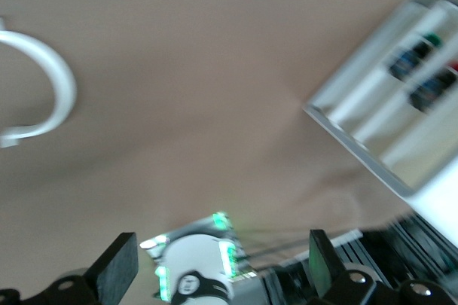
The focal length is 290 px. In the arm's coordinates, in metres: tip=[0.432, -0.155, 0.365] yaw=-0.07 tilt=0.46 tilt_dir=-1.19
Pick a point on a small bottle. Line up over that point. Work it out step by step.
Small bottle: at (441, 82)
Where the gripper would land: (187, 60)
Gap right in the image ≈ 0.343 m
Gap up in the image ≈ -0.013 m
Image right, in the arm's axes = (cos(yaw), sin(yaw)) = (cos(-0.07), sin(-0.07)) = (0.998, -0.070)
Image up, in the arm's axes = (-sin(yaw), cos(yaw)) = (0.070, 0.998)
Move = gap right × image right + gap up × image up = 0.343 × (0.998, -0.070) + (-0.013) × (0.070, 0.998) = (0.341, -0.037) m
New position = tip + move = (0.432, -0.155) + (0.341, -0.037) = (0.773, -0.192) m
Distance to move = √(0.341² + (-0.037)²) = 0.343 m
Already lined up (within 0.02 m)? 0.343 ≥ 0.02, so no
